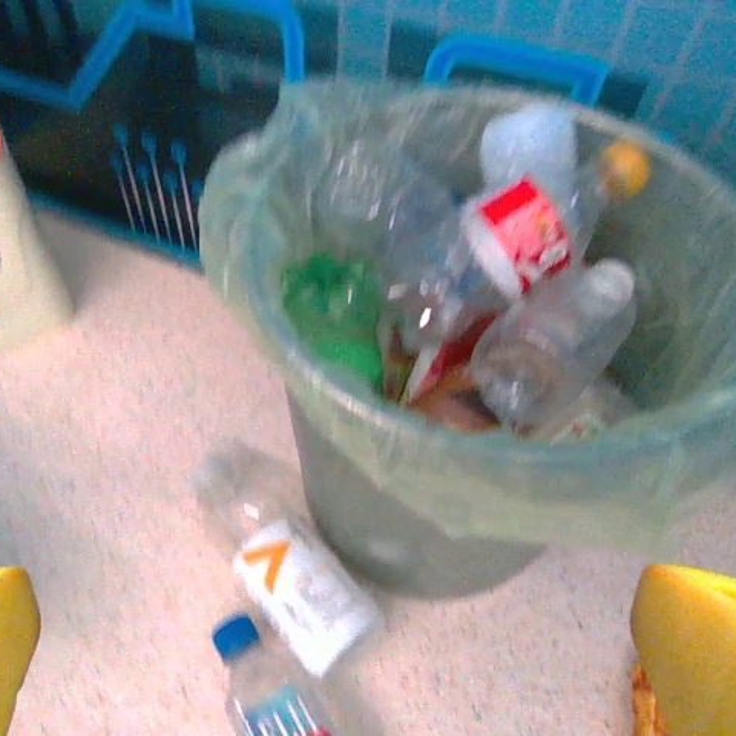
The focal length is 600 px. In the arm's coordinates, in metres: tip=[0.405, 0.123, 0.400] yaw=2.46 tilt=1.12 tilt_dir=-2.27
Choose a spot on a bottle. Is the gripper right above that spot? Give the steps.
Bottle: at (272, 701)
Going straight down, the gripper lands: below the image
Offset right in the image ≈ -0.034 m
Offset up in the image ≈ 0.045 m
Image right, in the arm's axes = (cos(yaw), sin(yaw)) = (cos(2.46), sin(2.46)) = (-0.777, 0.630)
Image up, in the arm's axes = (-sin(yaw), cos(yaw)) = (-0.630, -0.777)
Move = offset right × image right + offset up × image up = -0.034 × (-0.777, 0.630) + 0.045 × (-0.630, -0.777) = (-0.002, -0.056) m
Target = tip + move = (0.405, 0.123) + (-0.002, -0.056) = (0.403, 0.067) m
Length of the move = √((-0.002)² + (-0.056)²) = 0.056 m
Lined up (within 0.02 m)? 0.056 ≥ 0.02, so no
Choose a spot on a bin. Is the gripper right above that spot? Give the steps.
Bin: at (436, 509)
Going straight down, the gripper lands: below the image
Offset right in the image ≈ 0.048 m
Offset up in the image ≈ 0.082 m
Image right, in the arm's axes = (cos(yaw), sin(yaw)) = (cos(2.46), sin(2.46)) = (-0.777, 0.630)
Image up, in the arm's axes = (-sin(yaw), cos(yaw)) = (-0.630, -0.777)
Move = offset right × image right + offset up × image up = 0.048 × (-0.777, 0.630) + 0.082 × (-0.630, -0.777) = (-0.089, -0.033) m
Target = tip + move = (0.405, 0.123) + (-0.089, -0.033) = (0.316, 0.090) m
Length of the move = √((-0.089)² + (-0.033)²) = 0.095 m
Lined up (within 0.02 m)? 0.095 ≥ 0.02, so no
